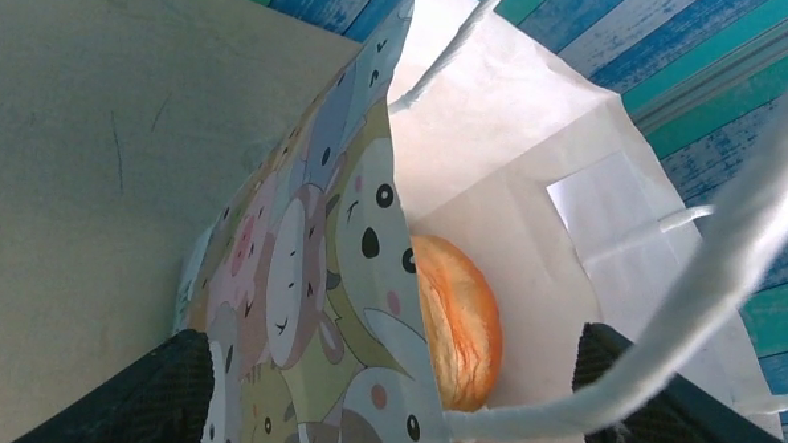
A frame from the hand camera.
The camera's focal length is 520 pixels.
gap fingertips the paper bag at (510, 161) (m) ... 0.182
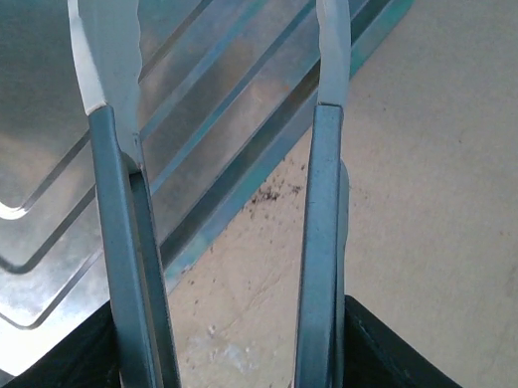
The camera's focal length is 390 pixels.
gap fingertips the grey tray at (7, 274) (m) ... 0.160
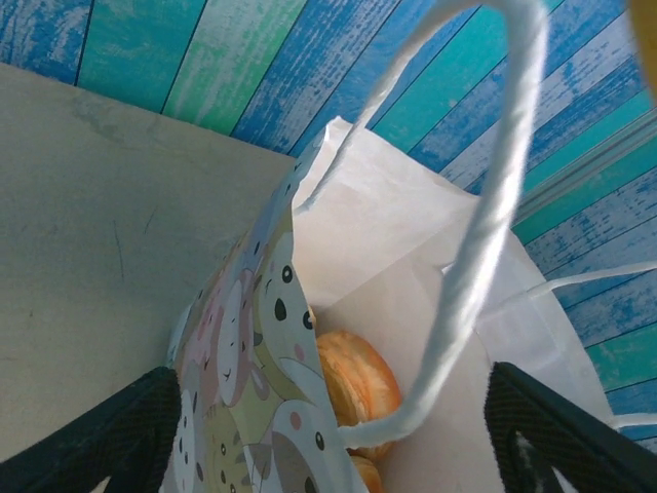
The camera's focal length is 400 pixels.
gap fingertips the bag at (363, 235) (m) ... 0.167
